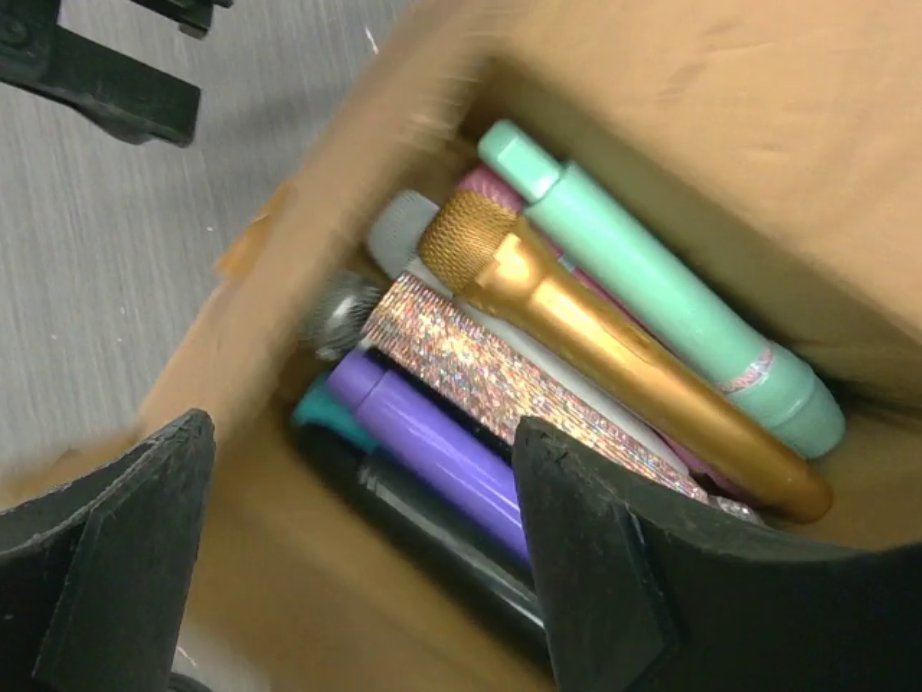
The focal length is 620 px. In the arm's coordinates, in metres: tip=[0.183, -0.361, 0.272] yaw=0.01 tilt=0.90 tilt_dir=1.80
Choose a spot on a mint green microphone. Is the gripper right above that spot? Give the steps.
Mint green microphone: pixel (754, 371)
Going straight down, the gripper lands at: (450, 388)
Error right in the picture ≈ 0.125 m
Error up in the picture ≈ 0.009 m
Picture right, in the arm's axes = (cos(yaw), sin(yaw)) = (cos(0.01), sin(0.01)) = (1.000, 0.010)
Picture up, in the arm's axes = (-sin(yaw), cos(yaw)) = (-0.010, 1.000)
Move = error right × picture right + error up × picture up = 0.125 × (1.000, 0.010) + 0.009 × (-0.010, 1.000) = (0.125, 0.010) m
New position = tip + move = (0.183, -0.361) + (0.125, 0.010) = (0.308, -0.351) m
Distance to move = √(0.125² + 0.010²) = 0.125 m
Lined up (within 0.02 m)? 0.125 ≥ 0.02, so no
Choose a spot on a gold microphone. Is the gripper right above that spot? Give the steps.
Gold microphone: pixel (483, 251)
Going straight down, the gripper lands at: (450, 388)
Error right in the picture ≈ 0.016 m
Error up in the picture ≈ 0.058 m
Picture right, in the arm's axes = (cos(yaw), sin(yaw)) = (cos(0.01), sin(0.01)) = (1.000, 0.010)
Picture up, in the arm's axes = (-sin(yaw), cos(yaw)) = (-0.010, 1.000)
Move = error right × picture right + error up × picture up = 0.016 × (1.000, 0.010) + 0.058 × (-0.010, 1.000) = (0.015, 0.058) m
New position = tip + move = (0.183, -0.361) + (0.015, 0.058) = (0.198, -0.303) m
Distance to move = √(0.015² + 0.058²) = 0.060 m
Lined up (within 0.02 m)? 0.060 ≥ 0.02, so no
